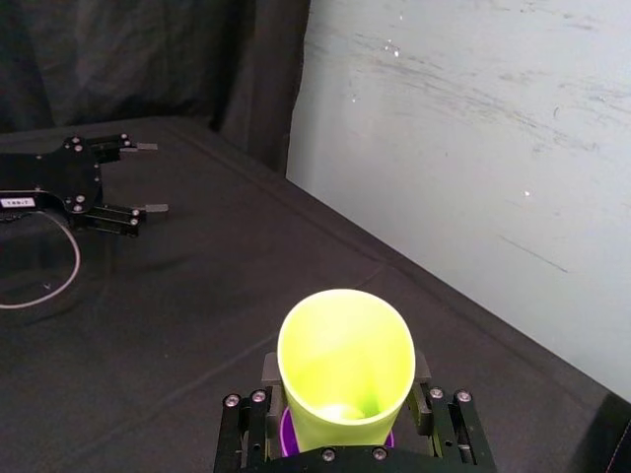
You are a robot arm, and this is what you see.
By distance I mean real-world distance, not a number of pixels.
Input: What's the straight distance from point (575,68) over to point (550,206)?
Output: The Euclidean distance from point (575,68) to point (550,206) measures 19.4 centimetres.
Input: What's the camera depth reading for point (99,143)?
Output: Point (99,143) has a depth from the camera of 35.6 centimetres.
Input: Tell me the distance from the viewpoint to point (319,242).
Output: The depth of point (319,242) is 50.1 centimetres.
Input: What distance separates point (320,72) from the camera?
Output: Point (320,72) lies at roughly 86.6 centimetres from the camera.
Input: Say the depth of point (269,241).
Output: From the viewpoint of this photo, point (269,241) is 48.8 centimetres away.
